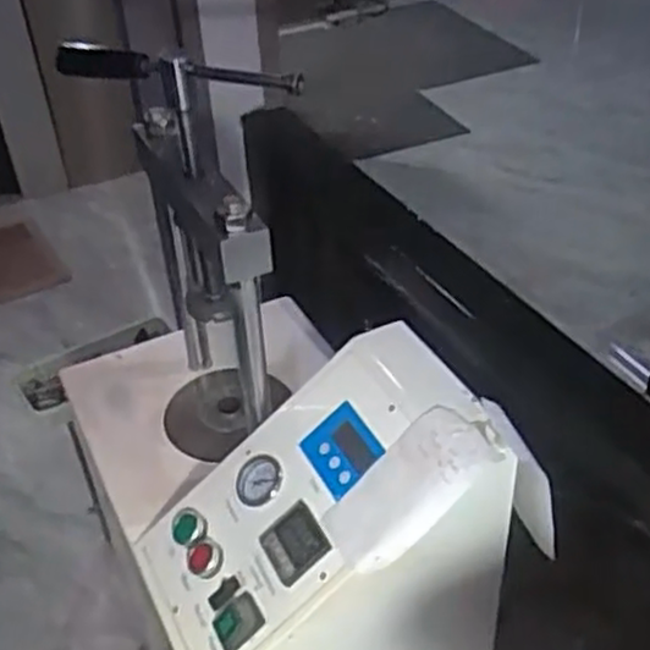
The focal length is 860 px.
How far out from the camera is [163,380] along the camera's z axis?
36.31 inches

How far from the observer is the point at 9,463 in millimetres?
1819

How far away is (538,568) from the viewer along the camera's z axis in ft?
2.450

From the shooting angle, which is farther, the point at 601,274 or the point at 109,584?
the point at 601,274

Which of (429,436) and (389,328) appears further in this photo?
(389,328)

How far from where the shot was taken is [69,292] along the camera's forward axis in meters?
2.194

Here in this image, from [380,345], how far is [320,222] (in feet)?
0.921

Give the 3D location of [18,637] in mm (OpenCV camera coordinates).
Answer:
(-545, 556, 1540)

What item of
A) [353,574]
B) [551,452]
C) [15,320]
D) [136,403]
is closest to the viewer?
[353,574]

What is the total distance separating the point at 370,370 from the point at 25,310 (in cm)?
166.7

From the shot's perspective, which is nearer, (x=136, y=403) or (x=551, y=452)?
(x=551, y=452)

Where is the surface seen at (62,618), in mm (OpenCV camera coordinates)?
(-472, 530, 1556)

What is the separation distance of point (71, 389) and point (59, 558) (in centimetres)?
89.1

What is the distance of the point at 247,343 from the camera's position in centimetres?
72.6

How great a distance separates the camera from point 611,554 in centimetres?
70.2

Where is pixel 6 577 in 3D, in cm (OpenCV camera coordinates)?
(-60.4, 47.9, 164.6)

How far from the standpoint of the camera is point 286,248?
3.307ft

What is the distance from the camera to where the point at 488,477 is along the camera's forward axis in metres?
0.626

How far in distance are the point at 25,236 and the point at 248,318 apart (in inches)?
69.76

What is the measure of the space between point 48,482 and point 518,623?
1269 mm

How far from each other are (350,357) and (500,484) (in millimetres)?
177

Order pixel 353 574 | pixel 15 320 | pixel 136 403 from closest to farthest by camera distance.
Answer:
pixel 353 574 → pixel 136 403 → pixel 15 320

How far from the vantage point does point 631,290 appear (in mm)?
2191
